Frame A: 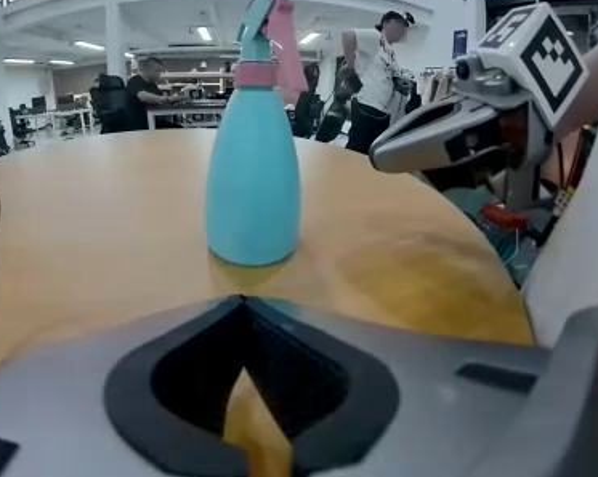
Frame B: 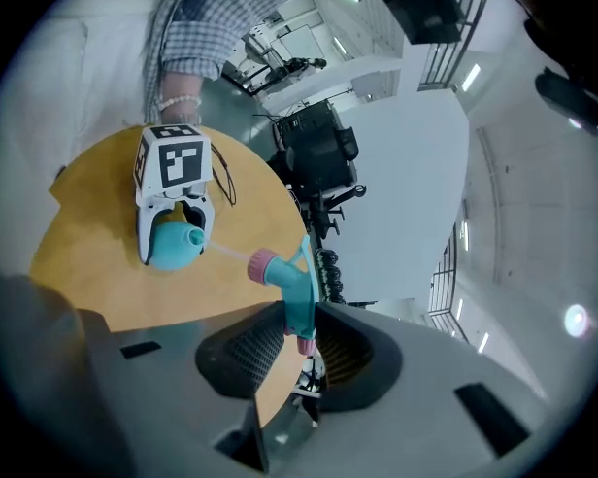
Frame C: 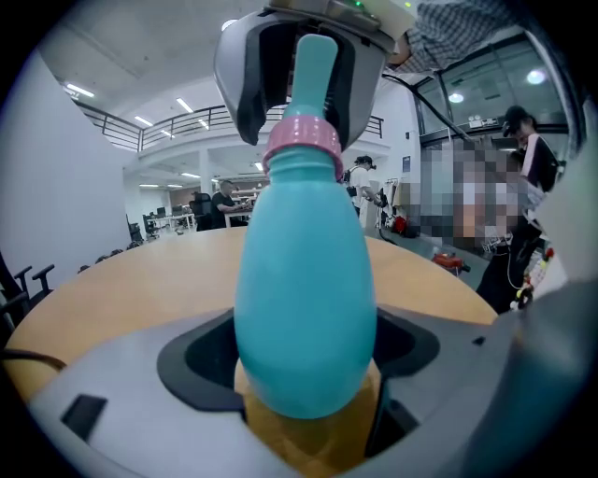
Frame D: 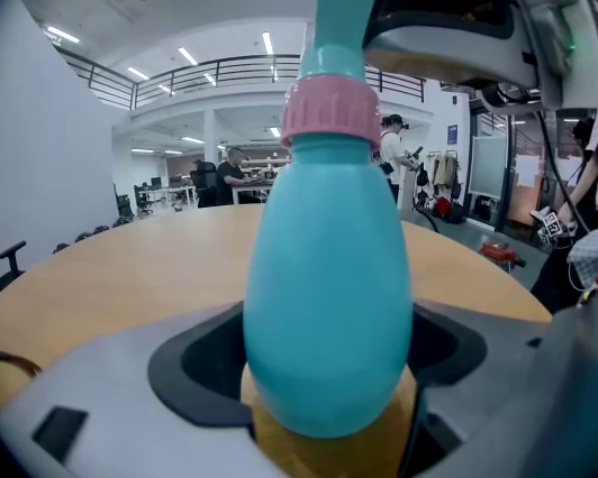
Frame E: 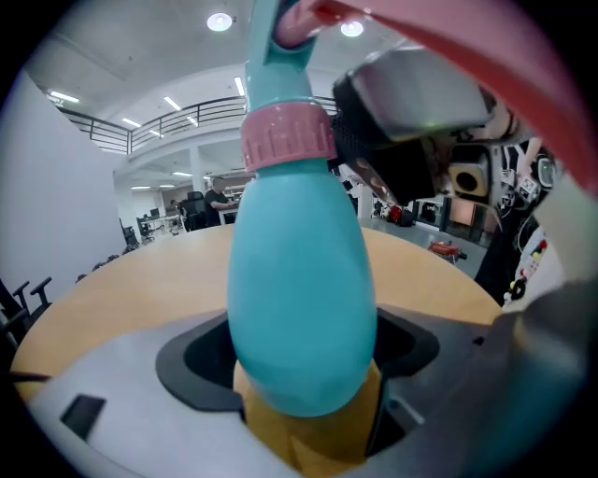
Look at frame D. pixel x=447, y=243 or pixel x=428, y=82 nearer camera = pixel x=447, y=243
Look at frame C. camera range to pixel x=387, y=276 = 23cm
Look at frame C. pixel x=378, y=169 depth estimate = 401cm
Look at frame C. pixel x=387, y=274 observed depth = 24cm
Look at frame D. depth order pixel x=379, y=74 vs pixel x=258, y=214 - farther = pixel x=379, y=74
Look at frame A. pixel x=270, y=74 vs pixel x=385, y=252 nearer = pixel x=270, y=74
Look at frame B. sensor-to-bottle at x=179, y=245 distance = 16cm
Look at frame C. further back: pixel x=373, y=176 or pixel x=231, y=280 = pixel x=373, y=176
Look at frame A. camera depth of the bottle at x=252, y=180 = 14cm
